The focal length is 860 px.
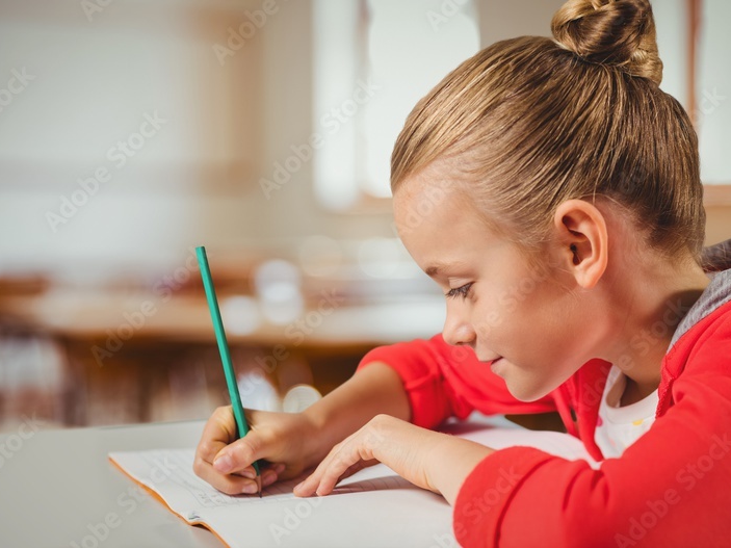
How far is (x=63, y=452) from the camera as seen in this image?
0.82m

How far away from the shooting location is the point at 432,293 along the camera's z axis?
2.83 meters

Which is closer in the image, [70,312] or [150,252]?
[70,312]

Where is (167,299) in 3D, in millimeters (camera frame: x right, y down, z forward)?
(-608, 80, 2661)

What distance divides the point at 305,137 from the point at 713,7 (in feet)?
5.29

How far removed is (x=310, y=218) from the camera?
3506 millimetres

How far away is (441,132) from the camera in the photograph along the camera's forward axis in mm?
674

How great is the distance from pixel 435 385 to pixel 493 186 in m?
0.34

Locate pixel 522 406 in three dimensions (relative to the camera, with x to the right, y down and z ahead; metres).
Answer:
(0.17, 0.14, 0.92)

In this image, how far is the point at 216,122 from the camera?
3514mm

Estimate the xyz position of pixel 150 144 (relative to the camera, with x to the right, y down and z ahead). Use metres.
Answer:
(-0.87, -0.52, 3.48)

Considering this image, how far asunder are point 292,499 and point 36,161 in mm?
2977

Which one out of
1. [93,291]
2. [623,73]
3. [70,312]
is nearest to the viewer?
[623,73]

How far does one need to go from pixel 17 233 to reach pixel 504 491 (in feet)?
10.3

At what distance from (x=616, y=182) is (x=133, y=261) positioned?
2827 mm

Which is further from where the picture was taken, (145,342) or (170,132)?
(170,132)

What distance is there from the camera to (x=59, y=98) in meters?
3.38

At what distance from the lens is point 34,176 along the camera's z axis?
10.8ft

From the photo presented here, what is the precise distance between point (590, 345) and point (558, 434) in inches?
8.1

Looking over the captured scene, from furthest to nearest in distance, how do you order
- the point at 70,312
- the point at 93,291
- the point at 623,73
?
the point at 93,291
the point at 70,312
the point at 623,73

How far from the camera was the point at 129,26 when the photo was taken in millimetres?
3436

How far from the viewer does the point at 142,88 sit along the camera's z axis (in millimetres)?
3476

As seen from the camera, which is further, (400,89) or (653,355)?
(400,89)
